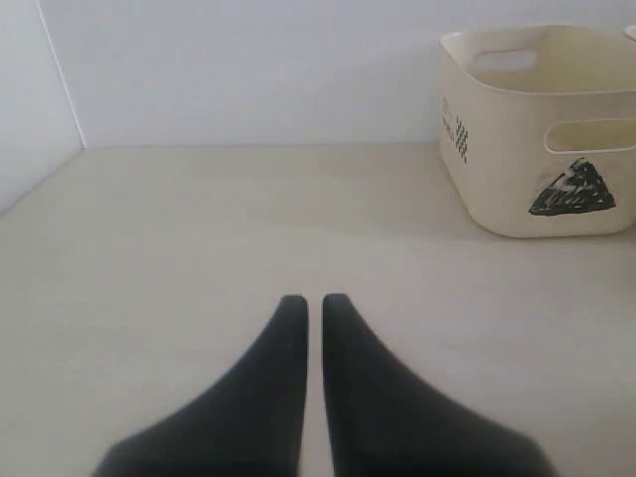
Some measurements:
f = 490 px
Q1. camera to the surface at x=584, y=401 longer than camera to the surface at x=523, y=235?
A1. Nope.

Q2. Can you tell if the surface at x=522, y=359 is closer to the camera than the surface at x=633, y=241?
A2. Yep.

Q3. So how far away from us is the surface at x=148, y=28 in this picture? Round it. Write numbers in words.
A3. Sixty-one centimetres.

